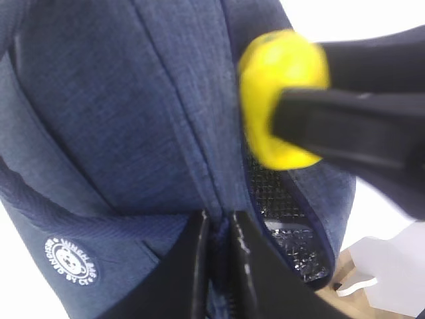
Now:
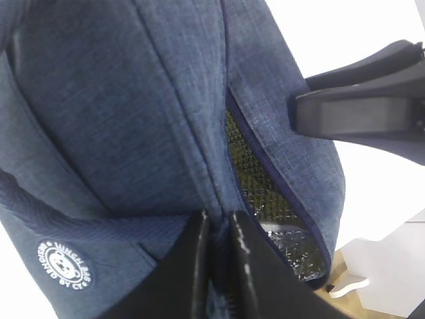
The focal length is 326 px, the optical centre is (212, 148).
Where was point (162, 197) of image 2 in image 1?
[164, 197]
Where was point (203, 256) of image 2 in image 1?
on the gripper
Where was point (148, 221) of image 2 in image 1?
[150, 221]
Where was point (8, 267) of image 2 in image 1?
[15, 262]
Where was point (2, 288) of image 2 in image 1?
[10, 283]
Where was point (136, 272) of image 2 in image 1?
[139, 270]
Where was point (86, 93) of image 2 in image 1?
[89, 93]
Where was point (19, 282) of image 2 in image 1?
[26, 277]
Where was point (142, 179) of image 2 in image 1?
[144, 179]
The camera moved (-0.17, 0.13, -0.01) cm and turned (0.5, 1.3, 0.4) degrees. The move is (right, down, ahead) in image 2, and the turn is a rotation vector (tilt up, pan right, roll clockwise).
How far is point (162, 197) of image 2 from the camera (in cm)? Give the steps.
In image 1: (164, 197)
Lens distortion: small
Corrected for the turn = (164, 197) rotated by (-0.5, -1.3, -0.4) degrees = (157, 200)
Shift in x = 157 - 162 = -5 px, too small to triangulate
Depth by eye: about 11.2 cm
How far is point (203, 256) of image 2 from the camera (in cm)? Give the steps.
In image 1: it moves with the camera, so can't triangulate
Depth by eye: about 9.3 cm
